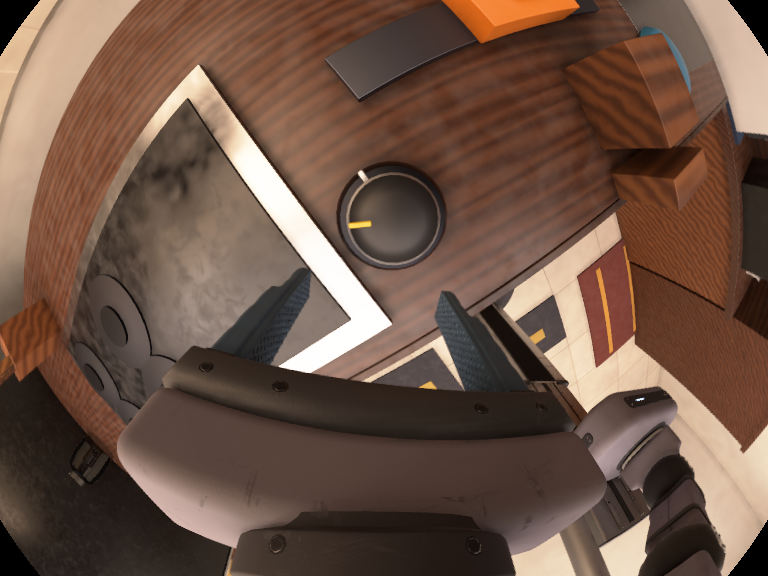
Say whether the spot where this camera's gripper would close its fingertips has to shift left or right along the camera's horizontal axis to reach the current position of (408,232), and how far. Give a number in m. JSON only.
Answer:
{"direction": "right", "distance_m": 0.033}

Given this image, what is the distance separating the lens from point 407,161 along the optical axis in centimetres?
30.5

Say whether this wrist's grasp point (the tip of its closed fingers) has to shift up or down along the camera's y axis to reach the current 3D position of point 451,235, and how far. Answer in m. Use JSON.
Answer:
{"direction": "up", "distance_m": 0.073}

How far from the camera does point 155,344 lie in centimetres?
37.0

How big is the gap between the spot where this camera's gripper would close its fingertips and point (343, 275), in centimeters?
14.1

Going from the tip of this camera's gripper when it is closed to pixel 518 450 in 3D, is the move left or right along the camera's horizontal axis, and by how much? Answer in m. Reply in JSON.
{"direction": "right", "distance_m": 0.042}

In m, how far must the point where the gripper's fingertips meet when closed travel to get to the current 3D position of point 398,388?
0.135

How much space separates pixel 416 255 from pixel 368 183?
3.76 inches

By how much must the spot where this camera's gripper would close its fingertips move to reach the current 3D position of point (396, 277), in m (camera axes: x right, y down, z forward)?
(0.024, -0.019, 0.151)

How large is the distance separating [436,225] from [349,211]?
96 mm

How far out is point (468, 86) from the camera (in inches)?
10.55

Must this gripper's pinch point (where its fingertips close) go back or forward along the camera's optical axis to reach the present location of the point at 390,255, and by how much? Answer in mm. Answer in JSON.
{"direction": "forward", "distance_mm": 85}

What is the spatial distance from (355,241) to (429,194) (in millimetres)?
96

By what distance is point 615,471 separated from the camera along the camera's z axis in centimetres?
29.7

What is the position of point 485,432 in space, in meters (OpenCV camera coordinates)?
(0.028, 0.039, 0.063)

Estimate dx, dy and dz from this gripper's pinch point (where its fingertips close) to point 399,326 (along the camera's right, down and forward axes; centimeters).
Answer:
(2.9, 5.1, 17.7)

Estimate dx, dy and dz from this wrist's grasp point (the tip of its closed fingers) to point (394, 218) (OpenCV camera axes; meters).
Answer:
(0.018, -0.077, 0.067)

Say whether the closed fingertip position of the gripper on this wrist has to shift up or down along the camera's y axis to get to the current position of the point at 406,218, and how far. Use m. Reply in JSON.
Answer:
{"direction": "up", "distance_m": 0.077}

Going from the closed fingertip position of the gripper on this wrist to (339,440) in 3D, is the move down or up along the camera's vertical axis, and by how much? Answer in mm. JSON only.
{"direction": "down", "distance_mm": 30}

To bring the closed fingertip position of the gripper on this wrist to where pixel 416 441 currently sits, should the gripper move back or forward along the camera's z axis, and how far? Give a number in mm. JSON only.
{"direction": "back", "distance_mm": 150}
